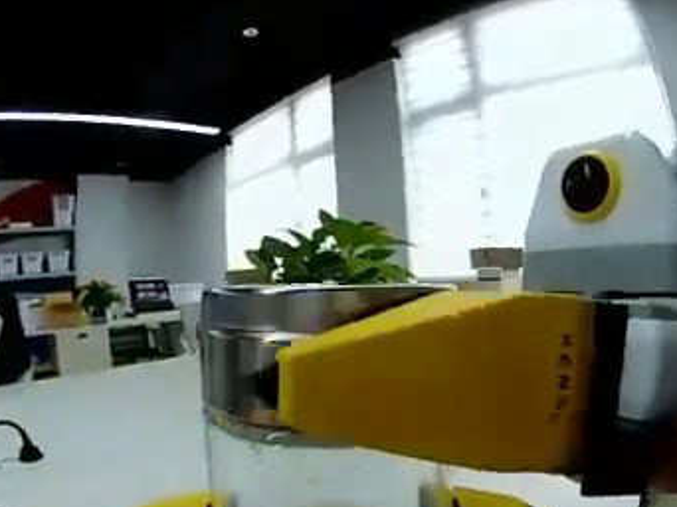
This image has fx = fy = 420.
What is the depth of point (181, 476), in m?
0.43
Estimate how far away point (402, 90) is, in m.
2.63
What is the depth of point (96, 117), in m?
2.96
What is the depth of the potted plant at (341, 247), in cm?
96.8
